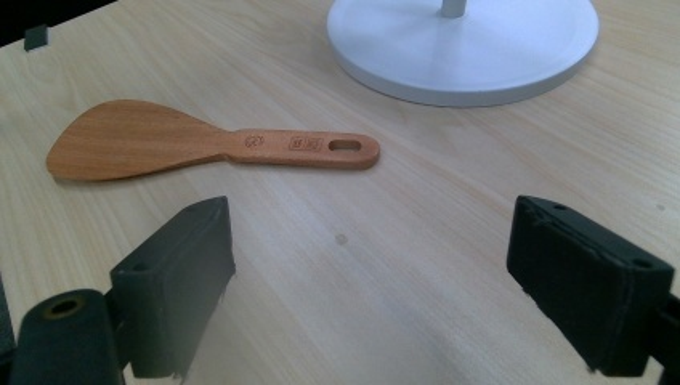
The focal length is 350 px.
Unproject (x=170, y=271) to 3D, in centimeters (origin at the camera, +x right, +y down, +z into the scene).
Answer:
(-3.2, 1.5, 6.6)

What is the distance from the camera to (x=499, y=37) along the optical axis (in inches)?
10.11

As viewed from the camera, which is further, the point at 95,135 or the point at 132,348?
the point at 95,135

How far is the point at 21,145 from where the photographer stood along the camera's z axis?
256mm

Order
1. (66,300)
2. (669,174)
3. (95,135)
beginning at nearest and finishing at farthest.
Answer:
(66,300), (669,174), (95,135)

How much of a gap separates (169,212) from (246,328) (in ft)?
0.29

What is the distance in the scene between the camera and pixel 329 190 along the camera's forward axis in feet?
0.66

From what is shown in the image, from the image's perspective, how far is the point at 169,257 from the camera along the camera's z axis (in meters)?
0.07

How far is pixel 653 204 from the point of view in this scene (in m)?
0.18

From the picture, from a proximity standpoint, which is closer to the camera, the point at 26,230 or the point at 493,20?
the point at 26,230

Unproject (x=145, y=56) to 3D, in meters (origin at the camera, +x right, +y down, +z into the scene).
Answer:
(-0.175, -0.122, 0.311)

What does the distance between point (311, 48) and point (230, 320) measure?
0.22 meters

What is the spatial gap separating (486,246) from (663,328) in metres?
0.11

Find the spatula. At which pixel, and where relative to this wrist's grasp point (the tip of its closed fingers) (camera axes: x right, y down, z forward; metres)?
(199, 146), offset (-0.099, -0.036, 0.113)

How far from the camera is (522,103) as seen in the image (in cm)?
22.9

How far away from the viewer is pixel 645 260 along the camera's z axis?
6.4 cm

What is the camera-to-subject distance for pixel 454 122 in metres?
0.22

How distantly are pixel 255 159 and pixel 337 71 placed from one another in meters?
0.10
